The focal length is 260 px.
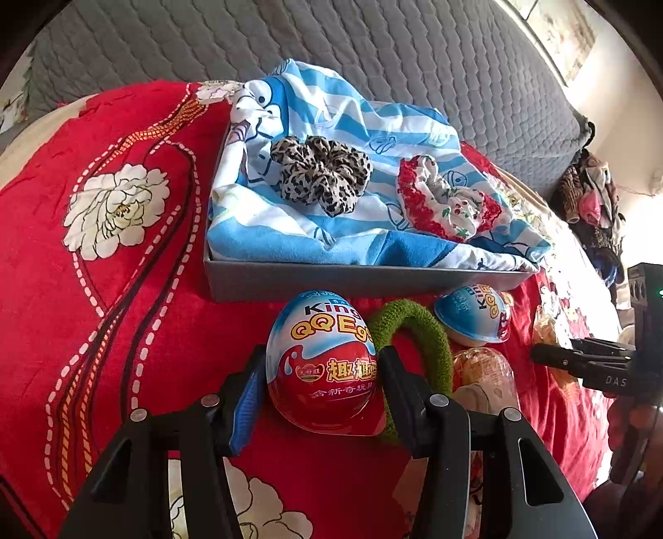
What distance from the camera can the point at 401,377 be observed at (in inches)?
3.46

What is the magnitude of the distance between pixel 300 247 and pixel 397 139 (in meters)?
0.23

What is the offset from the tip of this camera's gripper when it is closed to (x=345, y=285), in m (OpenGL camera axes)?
(0.012, 0.035, -0.006)

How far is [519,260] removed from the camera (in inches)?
6.68

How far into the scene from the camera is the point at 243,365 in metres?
0.11

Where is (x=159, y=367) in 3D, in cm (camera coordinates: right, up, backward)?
(-7.8, -3.9, -9.7)

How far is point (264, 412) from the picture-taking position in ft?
0.35

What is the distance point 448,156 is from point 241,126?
25.7cm

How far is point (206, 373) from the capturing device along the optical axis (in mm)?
106

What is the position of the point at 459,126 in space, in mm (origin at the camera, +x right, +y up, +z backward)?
(353, 412, -499)

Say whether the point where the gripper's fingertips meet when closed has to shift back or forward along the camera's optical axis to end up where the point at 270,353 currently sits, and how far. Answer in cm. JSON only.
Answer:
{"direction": "back", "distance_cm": 3.1}

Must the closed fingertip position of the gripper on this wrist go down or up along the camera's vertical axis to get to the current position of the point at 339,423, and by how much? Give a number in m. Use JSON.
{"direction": "down", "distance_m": 0.024}

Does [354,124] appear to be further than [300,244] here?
Yes

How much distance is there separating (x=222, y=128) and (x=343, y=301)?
0.21 m

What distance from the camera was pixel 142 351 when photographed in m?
0.10

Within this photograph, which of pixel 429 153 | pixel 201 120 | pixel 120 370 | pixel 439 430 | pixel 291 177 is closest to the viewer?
pixel 439 430

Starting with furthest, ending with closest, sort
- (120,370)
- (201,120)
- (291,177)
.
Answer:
(201,120), (291,177), (120,370)

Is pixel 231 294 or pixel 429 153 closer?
pixel 231 294

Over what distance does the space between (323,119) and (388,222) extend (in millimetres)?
129

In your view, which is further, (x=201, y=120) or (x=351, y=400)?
(x=201, y=120)

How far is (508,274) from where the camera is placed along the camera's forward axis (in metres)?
0.17

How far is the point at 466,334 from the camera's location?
0.15 meters

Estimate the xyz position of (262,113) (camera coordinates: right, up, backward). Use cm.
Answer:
(-4.8, 13.2, -16.0)

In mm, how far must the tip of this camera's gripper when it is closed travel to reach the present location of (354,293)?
39

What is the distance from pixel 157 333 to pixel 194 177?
118 millimetres

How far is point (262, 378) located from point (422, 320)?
98 mm

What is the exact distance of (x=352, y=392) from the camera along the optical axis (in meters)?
0.09
